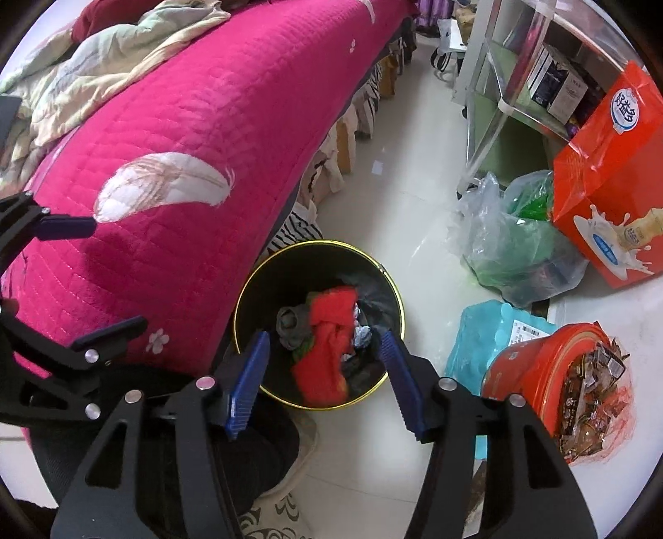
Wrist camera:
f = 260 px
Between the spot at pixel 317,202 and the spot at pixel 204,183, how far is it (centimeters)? 42 cm
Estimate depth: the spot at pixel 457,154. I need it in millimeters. 693 mm
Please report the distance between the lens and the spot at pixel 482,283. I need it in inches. 22 in
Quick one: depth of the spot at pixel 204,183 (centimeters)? 21 cm
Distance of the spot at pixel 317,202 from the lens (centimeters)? 60 cm
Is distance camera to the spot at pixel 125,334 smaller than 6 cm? no
